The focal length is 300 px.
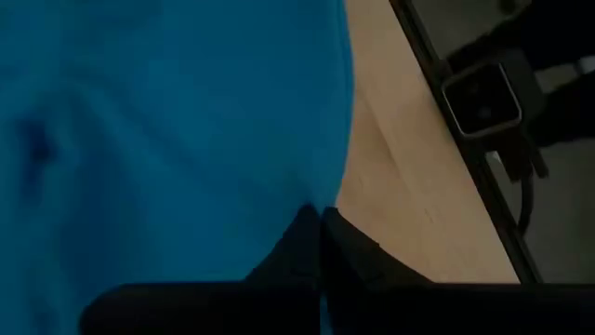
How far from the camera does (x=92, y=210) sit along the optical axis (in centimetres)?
15.4

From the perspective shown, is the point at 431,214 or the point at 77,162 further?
the point at 431,214

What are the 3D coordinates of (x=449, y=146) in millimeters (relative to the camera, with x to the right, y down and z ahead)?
(114, -18, 229)

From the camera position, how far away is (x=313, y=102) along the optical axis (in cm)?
18.8

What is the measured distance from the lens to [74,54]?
0.536 feet

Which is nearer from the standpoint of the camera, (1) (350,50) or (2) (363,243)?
(2) (363,243)

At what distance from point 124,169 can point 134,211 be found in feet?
0.07

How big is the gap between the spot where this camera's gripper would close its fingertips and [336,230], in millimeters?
25

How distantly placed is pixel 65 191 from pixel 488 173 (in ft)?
0.90

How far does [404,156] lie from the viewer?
21.7cm

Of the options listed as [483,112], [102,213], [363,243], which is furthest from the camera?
[483,112]

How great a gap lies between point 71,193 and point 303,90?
139mm

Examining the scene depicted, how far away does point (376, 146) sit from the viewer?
0.21 m

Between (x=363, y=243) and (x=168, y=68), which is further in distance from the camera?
(x=168, y=68)

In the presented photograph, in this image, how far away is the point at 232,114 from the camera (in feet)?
0.59

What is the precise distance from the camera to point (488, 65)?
0.20 m

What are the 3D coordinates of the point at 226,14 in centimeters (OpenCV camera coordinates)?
(-4.6, -9.7, 18.7)

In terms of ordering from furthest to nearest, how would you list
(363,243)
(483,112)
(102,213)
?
(483,112) > (102,213) > (363,243)

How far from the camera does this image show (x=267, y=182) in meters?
0.18

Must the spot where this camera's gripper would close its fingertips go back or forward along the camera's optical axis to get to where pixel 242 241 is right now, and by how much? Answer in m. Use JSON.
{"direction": "forward", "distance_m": 0.060}

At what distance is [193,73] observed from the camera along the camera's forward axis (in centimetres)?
17.8

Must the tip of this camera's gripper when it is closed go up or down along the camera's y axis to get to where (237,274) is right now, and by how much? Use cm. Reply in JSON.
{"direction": "down", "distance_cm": 3.9}

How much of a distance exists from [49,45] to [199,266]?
144 millimetres

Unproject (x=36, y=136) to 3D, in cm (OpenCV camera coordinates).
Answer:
(-13.4, -1.7, 15.1)

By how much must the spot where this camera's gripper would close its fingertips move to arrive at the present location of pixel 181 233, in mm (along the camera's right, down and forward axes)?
(-74, 15, 53)

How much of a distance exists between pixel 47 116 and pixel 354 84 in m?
0.18
